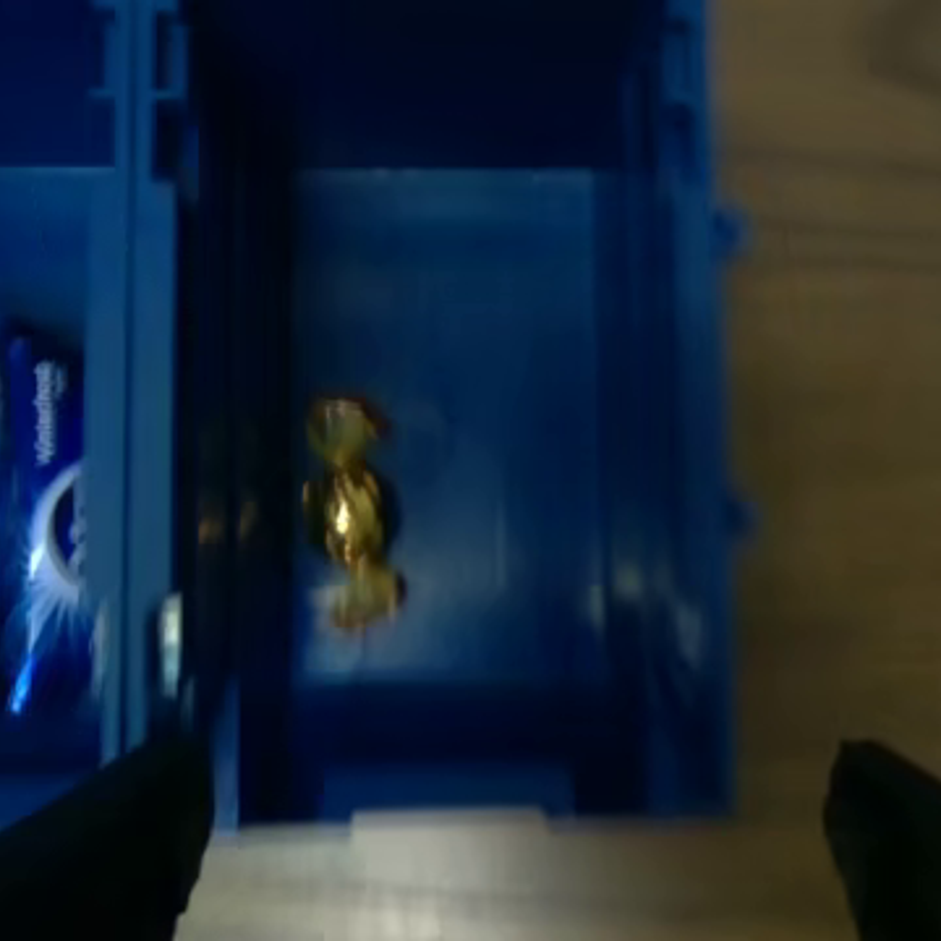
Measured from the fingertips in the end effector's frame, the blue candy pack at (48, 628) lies 10.5 cm left, 4.2 cm down and 7.1 cm forward.
